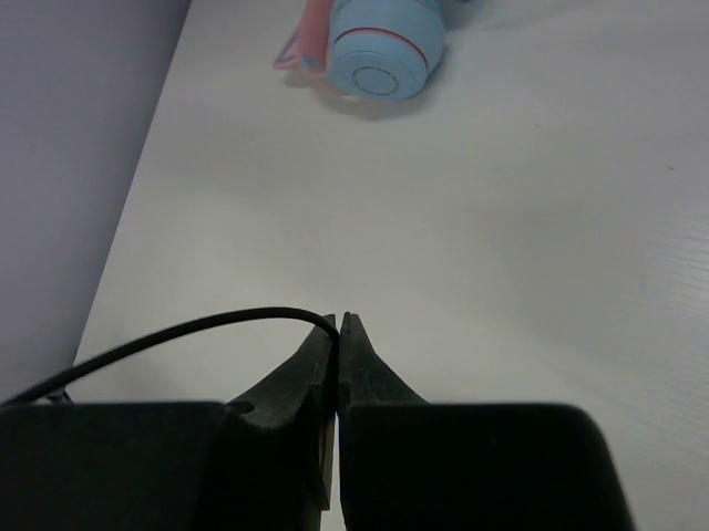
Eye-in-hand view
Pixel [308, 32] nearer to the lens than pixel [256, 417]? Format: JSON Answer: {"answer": false}
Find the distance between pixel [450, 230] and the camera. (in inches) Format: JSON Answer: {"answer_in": 11.4}
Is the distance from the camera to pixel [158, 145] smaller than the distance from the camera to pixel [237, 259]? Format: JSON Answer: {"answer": false}
